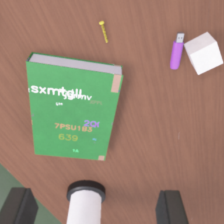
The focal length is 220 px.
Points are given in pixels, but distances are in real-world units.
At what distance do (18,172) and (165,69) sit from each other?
37.2 cm

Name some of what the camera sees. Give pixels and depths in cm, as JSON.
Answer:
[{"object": "block", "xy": [203, 53], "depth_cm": 27.0}, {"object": "plug", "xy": [177, 51], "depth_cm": 29.2}, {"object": "bolt", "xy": [101, 23], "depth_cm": 27.5}, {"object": "book", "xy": [71, 105], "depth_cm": 32.9}]

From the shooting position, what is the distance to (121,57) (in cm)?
30.9

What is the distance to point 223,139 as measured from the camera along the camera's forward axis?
16.36 inches

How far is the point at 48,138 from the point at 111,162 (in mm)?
148

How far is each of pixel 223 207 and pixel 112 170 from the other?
0.344m

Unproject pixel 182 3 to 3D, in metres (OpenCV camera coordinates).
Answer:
(0.085, -0.131, 0.264)

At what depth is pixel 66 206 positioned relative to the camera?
0.576 metres

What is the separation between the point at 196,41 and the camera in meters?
0.283

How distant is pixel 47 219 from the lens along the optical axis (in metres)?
0.967

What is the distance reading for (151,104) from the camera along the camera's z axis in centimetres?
36.3

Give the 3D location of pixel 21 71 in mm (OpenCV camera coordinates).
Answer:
(-130, -58, 324)

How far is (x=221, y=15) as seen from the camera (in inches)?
10.73

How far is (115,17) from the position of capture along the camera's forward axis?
27.5 centimetres

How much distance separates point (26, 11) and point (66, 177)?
0.345m

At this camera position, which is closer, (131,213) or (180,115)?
(180,115)

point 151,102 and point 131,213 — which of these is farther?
point 131,213
